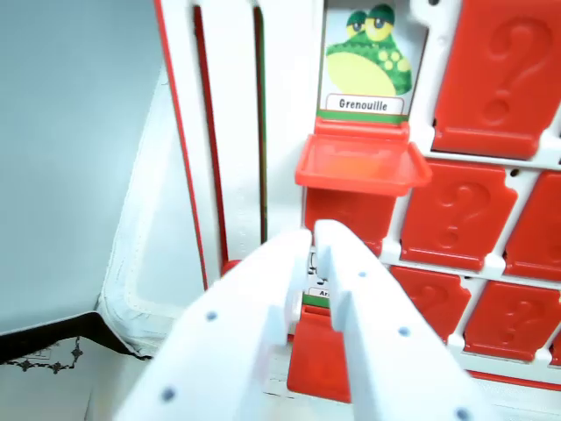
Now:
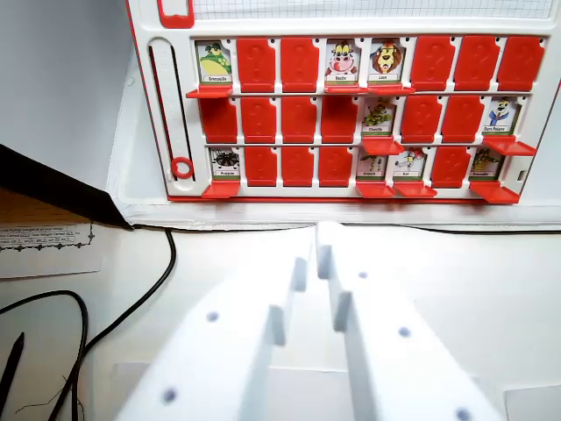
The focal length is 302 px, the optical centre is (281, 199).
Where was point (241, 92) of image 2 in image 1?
[431, 150]
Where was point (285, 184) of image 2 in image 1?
[468, 349]
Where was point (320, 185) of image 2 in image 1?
[549, 364]
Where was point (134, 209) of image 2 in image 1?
[148, 324]
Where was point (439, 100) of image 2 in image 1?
out of view
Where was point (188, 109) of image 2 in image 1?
[276, 175]
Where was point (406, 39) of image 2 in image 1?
out of view
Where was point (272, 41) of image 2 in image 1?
out of view
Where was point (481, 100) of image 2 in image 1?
out of view
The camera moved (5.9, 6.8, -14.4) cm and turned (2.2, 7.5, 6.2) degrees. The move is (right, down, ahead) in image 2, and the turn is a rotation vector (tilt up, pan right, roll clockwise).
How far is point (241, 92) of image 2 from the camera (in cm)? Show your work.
In image 1: (431, 150)
Lens distortion: small
With the camera's turn undone = (431, 150) rotated by (-2.2, -7.5, -6.2) degrees = (379, 151)
Shift in x = 379 - 241 = 138 px
Pixels from centre = 379 - 281 = 98 px
Depth = (focal length * move right - pixels from centre * move ahead) / shift = (302 * 5.9 - 98 * (-14.4)) / 138 = (1781.8 - (-1411.2)) / 138 = 3193 / 138 = 23.1 cm
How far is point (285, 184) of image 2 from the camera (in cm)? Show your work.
In image 1: (468, 349)
Lens distortion: small
With the camera's turn undone = (468, 349) rotated by (-2.2, -7.5, -6.2) degrees = (434, 334)
Shift in y = 334 - 184 = 150 px
Pixels from centre = 334 - 199 = 135 px
Depth = (focal length * move down - pixels from centre * move ahead) / shift = (302 * 6.8 - 135 * (-14.4)) / 150 = (2053.6 - (-1944)) / 150 = 3997.6 / 150 = 26.7 cm
